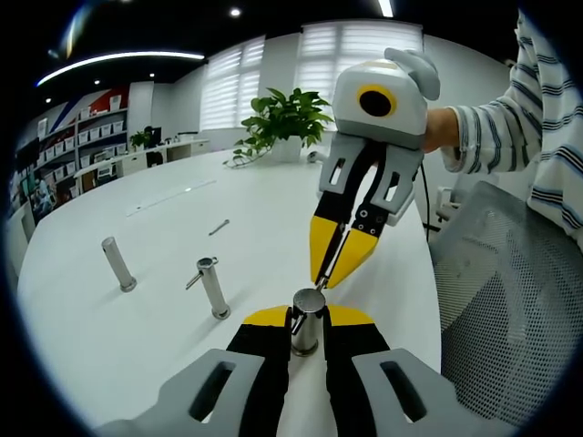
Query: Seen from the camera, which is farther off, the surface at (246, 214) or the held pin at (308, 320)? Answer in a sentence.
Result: Of the surface at (246, 214) and the held pin at (308, 320), the more distant from the viewpoint is the surface at (246, 214).
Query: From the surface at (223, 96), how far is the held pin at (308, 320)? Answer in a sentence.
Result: As the crow flies, the surface at (223, 96) to the held pin at (308, 320) is 3.984 meters.
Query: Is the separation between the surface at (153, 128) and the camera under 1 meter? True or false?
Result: false
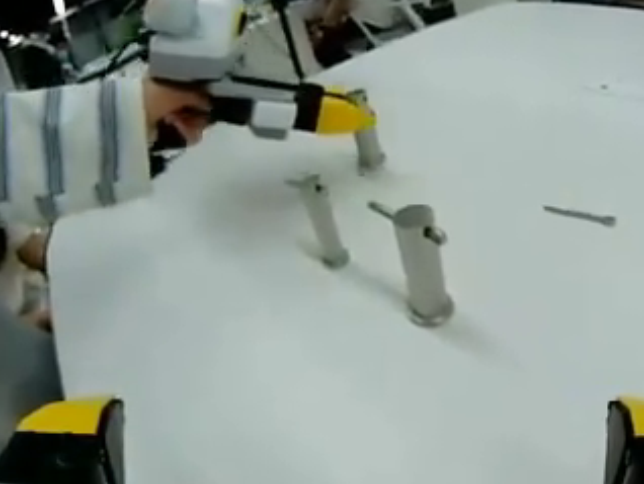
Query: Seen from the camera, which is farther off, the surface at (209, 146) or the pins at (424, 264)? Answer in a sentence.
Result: Of the surface at (209, 146) and the pins at (424, 264), the more distant from the viewpoint is the surface at (209, 146).
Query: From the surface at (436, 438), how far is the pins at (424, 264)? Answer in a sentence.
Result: As the crow flies, the surface at (436, 438) to the pins at (424, 264) is 0.082 meters.
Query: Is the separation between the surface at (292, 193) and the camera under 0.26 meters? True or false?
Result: false
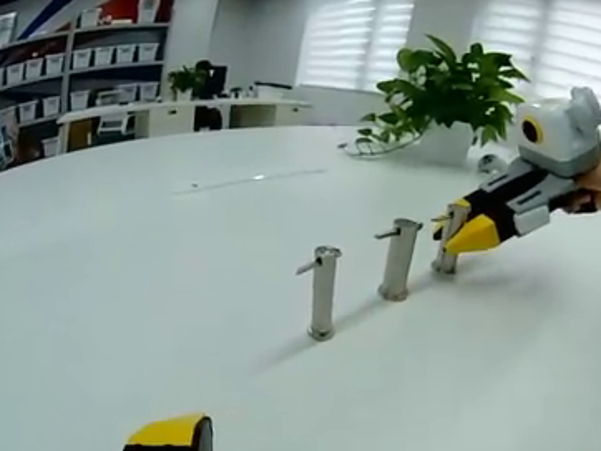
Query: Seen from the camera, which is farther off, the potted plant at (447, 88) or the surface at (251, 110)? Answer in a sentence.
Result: Of the potted plant at (447, 88) and the surface at (251, 110), the more distant from the viewpoint is the surface at (251, 110).
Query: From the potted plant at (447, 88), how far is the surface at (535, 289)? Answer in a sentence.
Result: As the crow flies, the potted plant at (447, 88) to the surface at (535, 289) is 0.648 meters.
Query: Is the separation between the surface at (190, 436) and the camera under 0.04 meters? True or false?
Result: false
